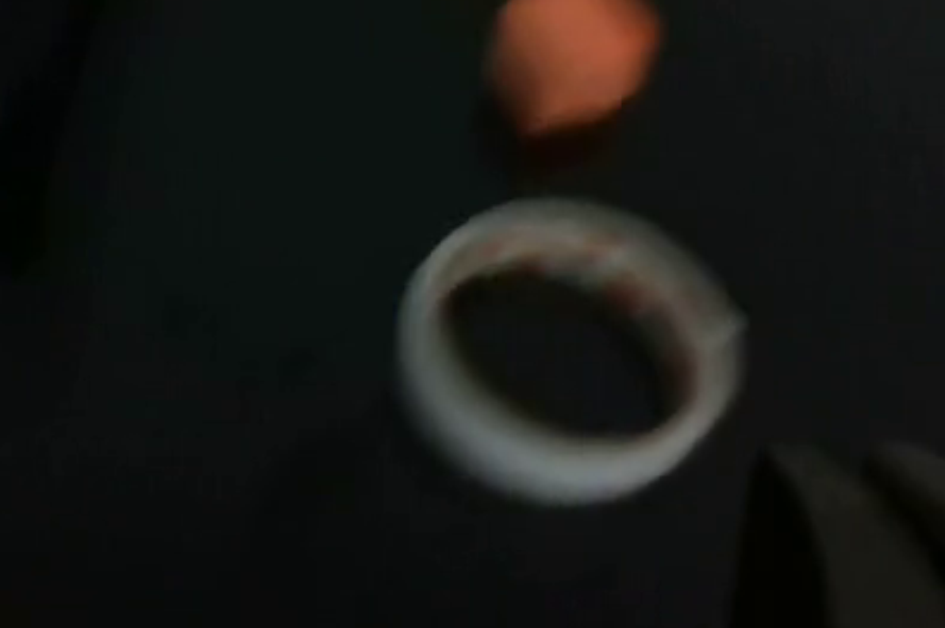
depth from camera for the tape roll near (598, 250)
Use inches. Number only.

18.3

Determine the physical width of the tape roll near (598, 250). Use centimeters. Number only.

9.5

